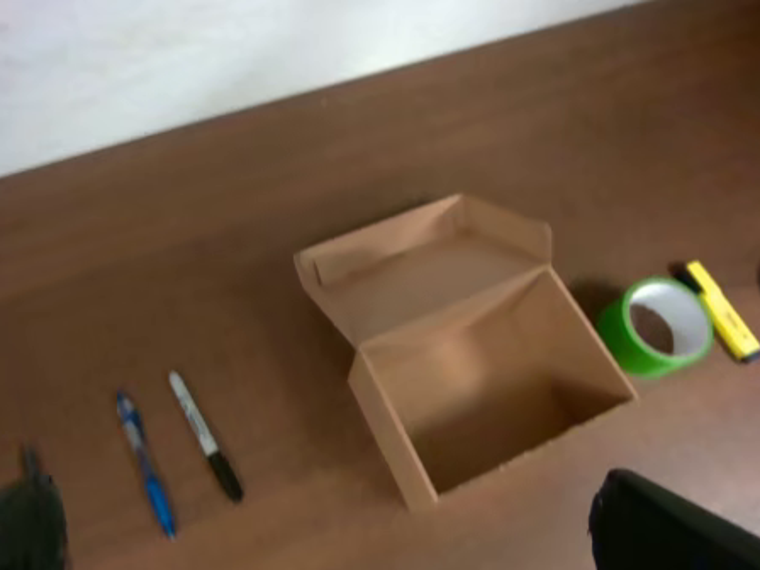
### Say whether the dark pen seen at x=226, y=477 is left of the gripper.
Yes.

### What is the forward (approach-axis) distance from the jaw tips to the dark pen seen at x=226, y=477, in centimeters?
The dark pen seen at x=226, y=477: 30.5 cm.

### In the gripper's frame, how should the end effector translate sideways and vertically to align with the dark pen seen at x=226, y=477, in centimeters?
You'd move 9.8 cm to the left and 28.4 cm down.

